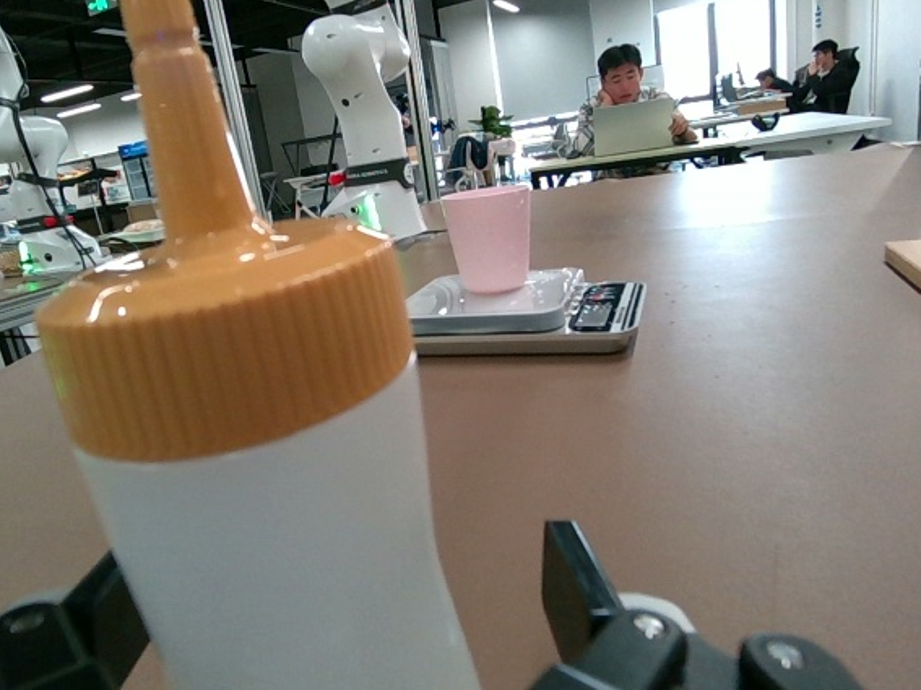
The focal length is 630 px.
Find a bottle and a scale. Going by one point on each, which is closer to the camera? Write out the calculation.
Bottle: pixel (263, 445), depth ≈ 7.7 cm
Scale: pixel (533, 314), depth ≈ 46.9 cm
Comparison: 7.7 < 46.9
Answer: bottle
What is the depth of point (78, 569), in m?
0.298
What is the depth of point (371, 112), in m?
1.085
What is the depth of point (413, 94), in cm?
168.9
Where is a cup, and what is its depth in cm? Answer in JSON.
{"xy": [484, 236], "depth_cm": 51.0}
